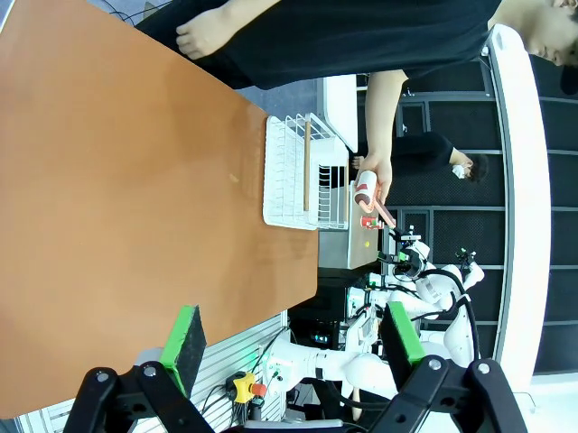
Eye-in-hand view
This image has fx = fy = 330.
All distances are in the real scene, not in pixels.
Give me the direct distance from the spot at pixel (548, 79) to the spot at pixel (505, 349). 11.3 feet
Give me the range from the camera to the spot at pixel (548, 79). 9.6 feet
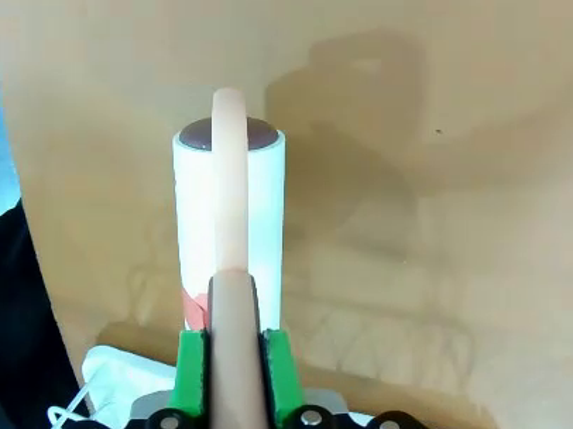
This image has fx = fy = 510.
Give me the direct distance from the spot at pixel (322, 425) to the spot at pixel (417, 397). 0.7 feet
Give me the range from the camera to the spot at pixel (68, 171). 1.0 feet
